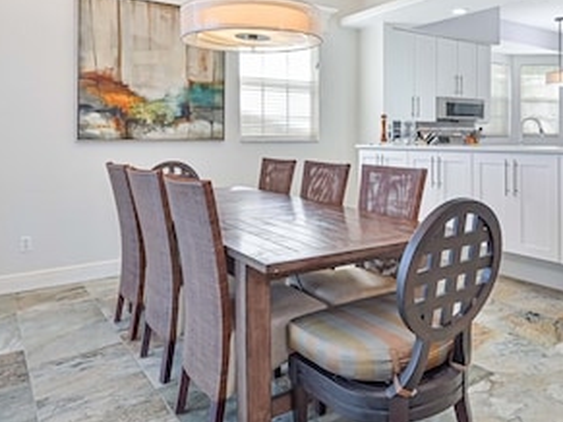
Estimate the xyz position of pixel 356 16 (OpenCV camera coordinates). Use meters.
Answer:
(0.78, -1.99, 5.04)

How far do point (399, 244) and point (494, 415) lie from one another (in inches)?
33.8

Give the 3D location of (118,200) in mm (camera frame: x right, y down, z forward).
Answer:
(-908, -91, 3250)

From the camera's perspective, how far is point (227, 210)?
3001 millimetres

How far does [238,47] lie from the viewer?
3.28 meters

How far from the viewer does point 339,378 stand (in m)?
1.84

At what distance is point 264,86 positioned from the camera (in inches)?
199

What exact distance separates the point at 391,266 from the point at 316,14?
142 cm

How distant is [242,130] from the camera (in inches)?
197

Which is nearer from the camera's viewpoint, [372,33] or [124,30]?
[124,30]

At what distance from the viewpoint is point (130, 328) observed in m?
3.37

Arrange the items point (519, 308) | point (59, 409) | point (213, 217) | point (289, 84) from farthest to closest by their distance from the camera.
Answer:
point (289, 84) → point (519, 308) → point (59, 409) → point (213, 217)

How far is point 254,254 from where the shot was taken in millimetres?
1896

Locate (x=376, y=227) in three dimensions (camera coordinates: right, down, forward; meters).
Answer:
(0.45, 0.07, 2.38)

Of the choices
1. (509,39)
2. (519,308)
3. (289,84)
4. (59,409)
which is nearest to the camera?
(59,409)

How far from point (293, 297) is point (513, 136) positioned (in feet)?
22.0

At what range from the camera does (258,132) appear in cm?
509

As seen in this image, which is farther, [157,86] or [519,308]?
[157,86]

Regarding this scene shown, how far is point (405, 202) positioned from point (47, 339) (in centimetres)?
218

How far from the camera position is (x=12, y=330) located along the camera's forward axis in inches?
139

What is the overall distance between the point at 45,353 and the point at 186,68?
2.49 m

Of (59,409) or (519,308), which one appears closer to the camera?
(59,409)

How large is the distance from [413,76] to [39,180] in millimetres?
3591
